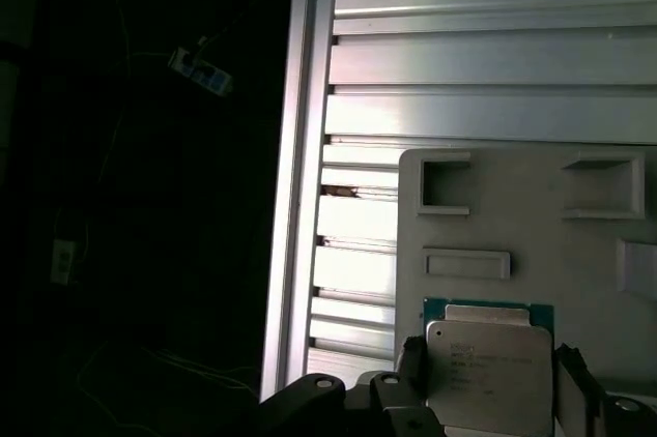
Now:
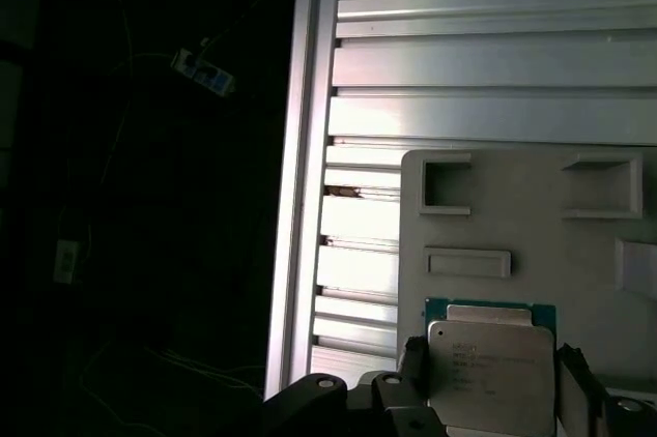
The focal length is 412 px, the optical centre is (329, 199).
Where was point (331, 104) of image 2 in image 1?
[328, 102]
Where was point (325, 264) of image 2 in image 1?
[322, 265]
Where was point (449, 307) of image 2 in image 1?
[447, 307]
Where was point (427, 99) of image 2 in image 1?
[426, 98]
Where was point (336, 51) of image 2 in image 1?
[333, 48]
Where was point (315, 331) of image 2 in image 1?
[312, 333]
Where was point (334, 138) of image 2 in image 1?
[331, 136]
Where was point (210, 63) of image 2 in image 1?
[208, 62]
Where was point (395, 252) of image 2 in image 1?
[393, 252]
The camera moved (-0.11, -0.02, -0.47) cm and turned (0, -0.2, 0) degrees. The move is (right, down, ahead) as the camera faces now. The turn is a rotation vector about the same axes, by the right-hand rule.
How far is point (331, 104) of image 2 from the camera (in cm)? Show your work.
Same point in image 1: (328, 102)
Lens distortion: small
Without the rotation = (328, 102) rotated by (0, 0.2, 0) degrees = (329, 102)
Parallax in x = 329 - 331 = -2 px, too small to triangulate
Depth by eye ≈ 31.5 cm
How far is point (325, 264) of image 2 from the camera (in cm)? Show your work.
Same point in image 1: (322, 265)
Lens distortion: small
Without the rotation = (322, 265) rotated by (0, 0.2, 0) degrees = (323, 265)
Parallax in x = 323 - 325 = -2 px, too small to triangulate
Depth by eye ≈ 31.1 cm
